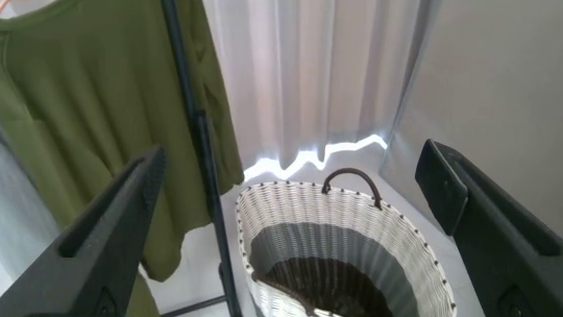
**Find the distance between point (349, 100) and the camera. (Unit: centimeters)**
162.0cm

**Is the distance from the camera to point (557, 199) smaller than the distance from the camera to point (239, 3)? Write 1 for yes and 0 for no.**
1

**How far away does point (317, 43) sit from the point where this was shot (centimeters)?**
136.3cm

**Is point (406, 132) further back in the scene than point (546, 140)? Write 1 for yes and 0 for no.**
1

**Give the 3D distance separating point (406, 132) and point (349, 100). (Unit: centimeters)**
31.6cm

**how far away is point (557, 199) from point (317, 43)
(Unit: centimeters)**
93.9cm

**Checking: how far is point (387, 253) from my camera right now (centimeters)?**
87.8cm

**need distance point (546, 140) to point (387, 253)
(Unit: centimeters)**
54.6cm

